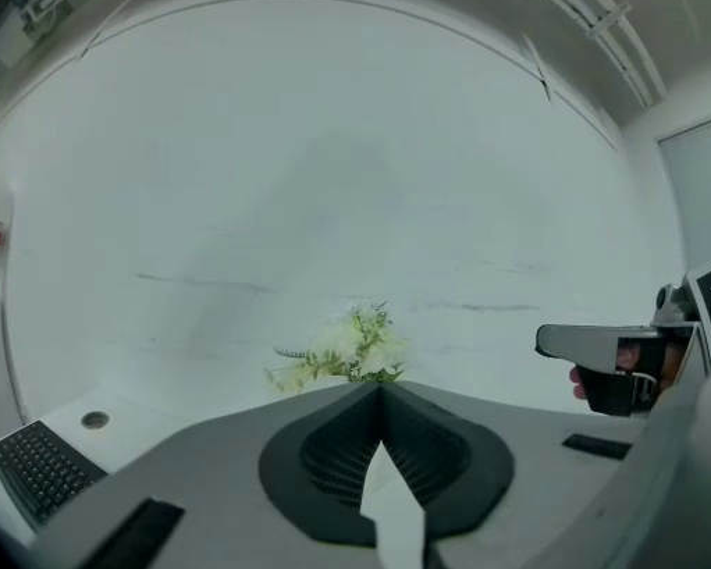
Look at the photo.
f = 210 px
[request] For this image, determine the depth of pixel (284, 217). Use cm. Just the number.
[reply] 41.8
[request] What's the range from the camera to pixel (191, 299), in cm? Just the number.
[reply] 39.5
[request] In terms of distance from the camera, does pixel (562, 184) exceed pixel (423, 182)?
[reply] Yes.
[request] I'm wondering how far pixel (508, 148) is from pixel (191, 299). Use cm. Just the number.
[reply] 95.7
